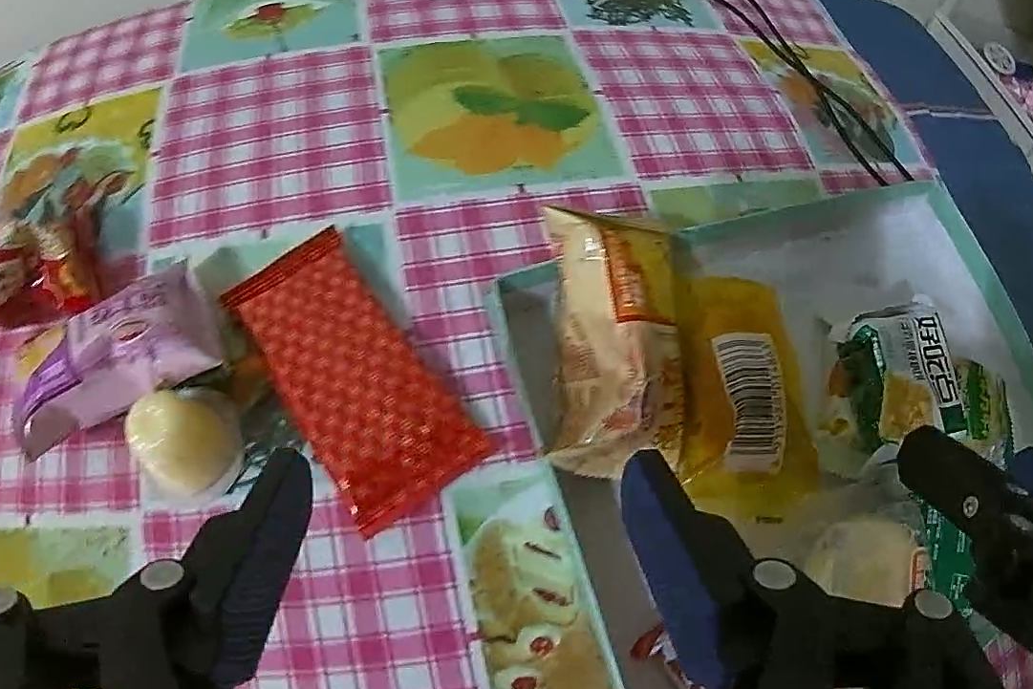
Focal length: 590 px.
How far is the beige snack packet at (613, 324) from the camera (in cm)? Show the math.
Physical size ≈ 8.9 cm
Edge pixels: (612, 218), (616, 478)
Size in pixels = sqrt((616 - 612)^2 + (478 - 218)^2) = 260 px
Distance = focal length * physical size / size in pixels = 590 * 8.9 / 260 = 20.2 cm
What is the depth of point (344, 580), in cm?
19.6
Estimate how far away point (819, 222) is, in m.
0.26
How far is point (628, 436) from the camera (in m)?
0.18
